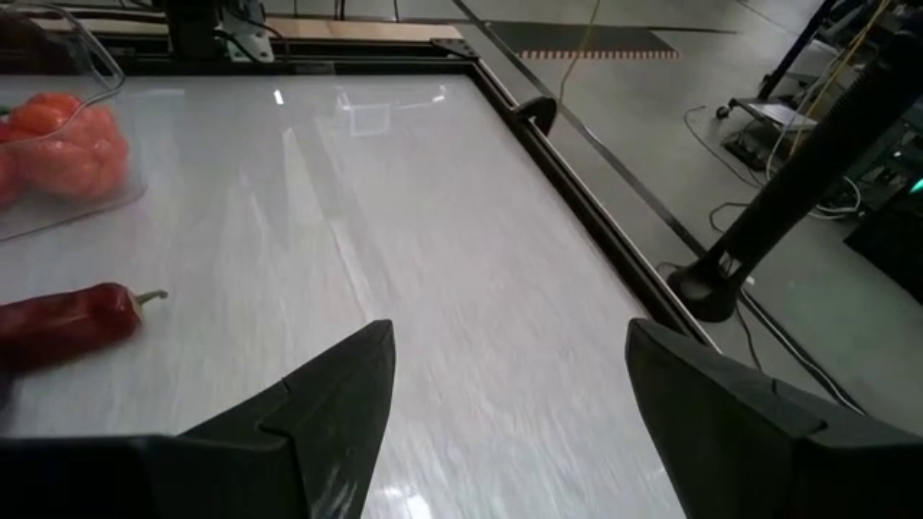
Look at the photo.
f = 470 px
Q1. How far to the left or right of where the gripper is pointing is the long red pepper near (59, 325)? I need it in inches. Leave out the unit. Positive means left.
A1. +10.6

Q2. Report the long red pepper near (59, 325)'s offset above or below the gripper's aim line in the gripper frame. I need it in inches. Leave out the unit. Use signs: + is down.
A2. +3.3

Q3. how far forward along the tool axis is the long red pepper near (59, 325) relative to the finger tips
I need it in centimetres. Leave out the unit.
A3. 16.5

